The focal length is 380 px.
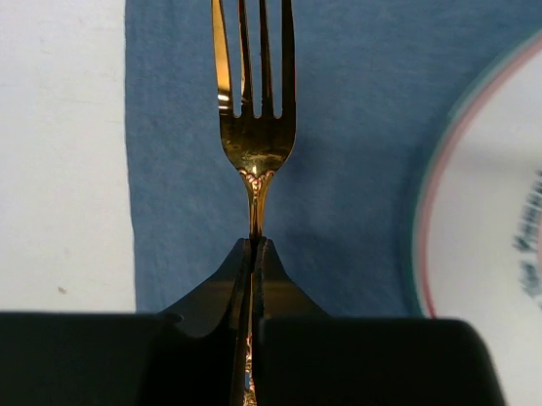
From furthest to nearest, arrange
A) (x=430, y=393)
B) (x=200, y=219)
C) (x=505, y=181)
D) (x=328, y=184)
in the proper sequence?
(x=200, y=219)
(x=328, y=184)
(x=505, y=181)
(x=430, y=393)

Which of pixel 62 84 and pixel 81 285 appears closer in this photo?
pixel 62 84

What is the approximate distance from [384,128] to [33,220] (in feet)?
0.728

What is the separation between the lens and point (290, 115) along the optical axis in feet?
0.431

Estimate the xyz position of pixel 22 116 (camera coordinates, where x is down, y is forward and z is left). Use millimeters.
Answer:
(-53, 231, 151)

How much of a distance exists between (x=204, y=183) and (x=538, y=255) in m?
0.154

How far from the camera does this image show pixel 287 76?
0.131 meters

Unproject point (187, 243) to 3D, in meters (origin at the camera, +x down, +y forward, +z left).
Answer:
(0.022, 0.209, 0.046)

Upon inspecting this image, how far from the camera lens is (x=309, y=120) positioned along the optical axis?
17.5 centimetres

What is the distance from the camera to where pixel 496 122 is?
0.472ft

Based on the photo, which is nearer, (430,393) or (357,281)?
(430,393)

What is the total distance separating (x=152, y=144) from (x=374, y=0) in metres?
0.126

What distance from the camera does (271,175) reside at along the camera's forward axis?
135mm

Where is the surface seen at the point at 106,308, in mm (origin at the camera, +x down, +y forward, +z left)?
(67, 240, 104)

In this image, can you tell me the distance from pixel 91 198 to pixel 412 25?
192 millimetres

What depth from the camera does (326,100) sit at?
0.559 ft

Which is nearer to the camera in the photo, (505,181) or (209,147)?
(505,181)

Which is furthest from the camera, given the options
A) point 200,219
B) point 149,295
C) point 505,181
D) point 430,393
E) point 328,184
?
point 149,295

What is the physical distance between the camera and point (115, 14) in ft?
0.649

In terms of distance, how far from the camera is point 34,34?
217 mm

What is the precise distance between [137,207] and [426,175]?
5.96 inches

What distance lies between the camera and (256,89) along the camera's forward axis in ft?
0.427

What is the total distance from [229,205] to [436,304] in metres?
0.107
